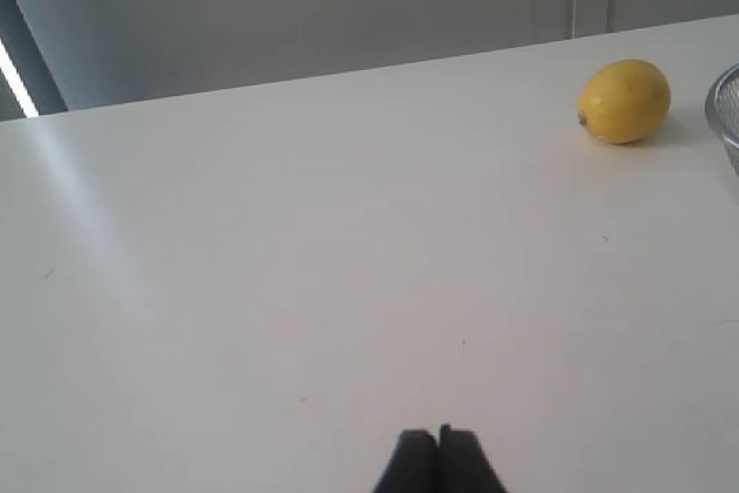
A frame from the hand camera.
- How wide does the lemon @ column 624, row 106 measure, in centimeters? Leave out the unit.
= 6.1
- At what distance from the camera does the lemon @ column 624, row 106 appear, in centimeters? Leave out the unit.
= 46.3
